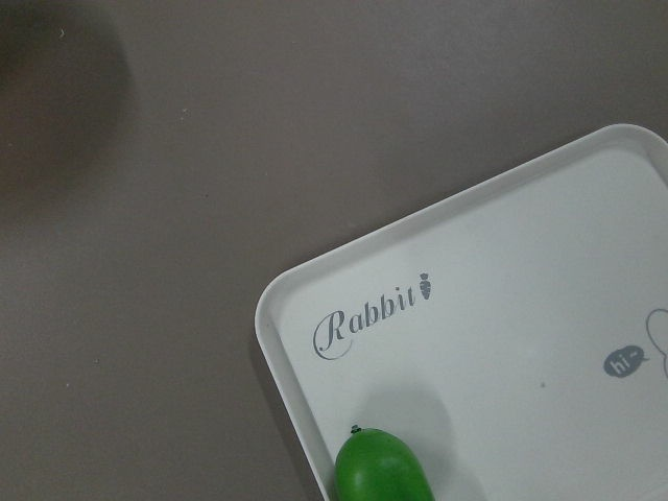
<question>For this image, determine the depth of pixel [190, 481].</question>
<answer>29.3 centimeters</answer>
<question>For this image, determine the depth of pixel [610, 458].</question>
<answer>29.1 centimeters</answer>
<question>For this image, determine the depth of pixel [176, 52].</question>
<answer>37.1 centimeters</answer>
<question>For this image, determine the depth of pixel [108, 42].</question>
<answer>37.4 centimeters</answer>
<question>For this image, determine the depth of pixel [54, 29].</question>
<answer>37.7 centimeters</answer>
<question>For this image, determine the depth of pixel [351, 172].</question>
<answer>34.4 centimeters</answer>
